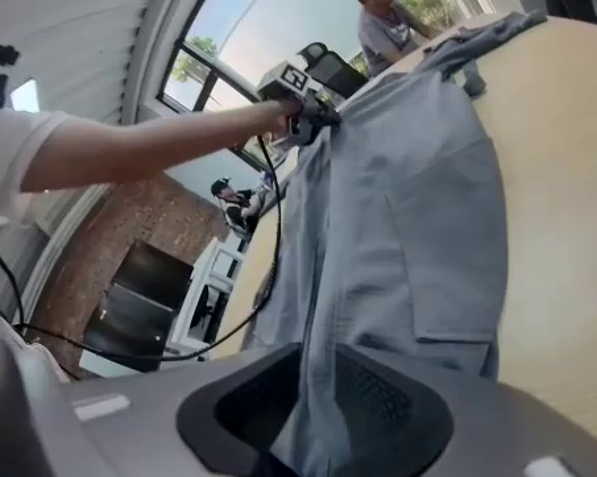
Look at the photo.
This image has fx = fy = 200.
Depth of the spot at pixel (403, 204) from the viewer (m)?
Depth: 0.194 m.

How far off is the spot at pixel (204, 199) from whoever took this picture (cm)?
Looks like 350.0 cm.

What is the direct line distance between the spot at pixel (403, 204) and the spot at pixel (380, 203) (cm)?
They're about 3.3 cm apart.

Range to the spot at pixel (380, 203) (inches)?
Its depth is about 8.8 in.

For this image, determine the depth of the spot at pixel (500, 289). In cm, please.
9.0 cm or so.

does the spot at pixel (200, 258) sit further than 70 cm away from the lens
Yes.

